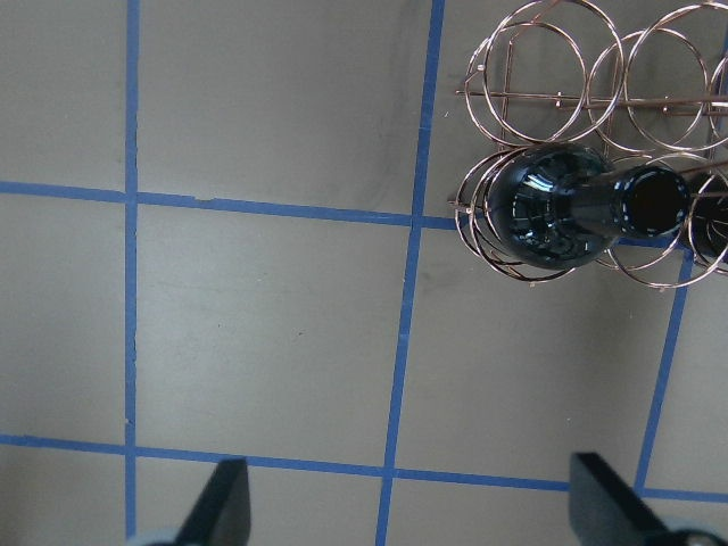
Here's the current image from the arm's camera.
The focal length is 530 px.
The Euclidean distance from the surface at [71, 317] to the surface at [52, 204] measures 0.102 m.
The depth of the surface at [52, 204] is 0.452 m.
In the real scene, the surface at [399, 185] and the surface at [271, 121] are separated by 0.120 m, point to point.
The z-distance from the camera to the surface at [296, 456] is 0.496 m.
The surface at [399, 185] has a depth from the camera of 0.445 m.
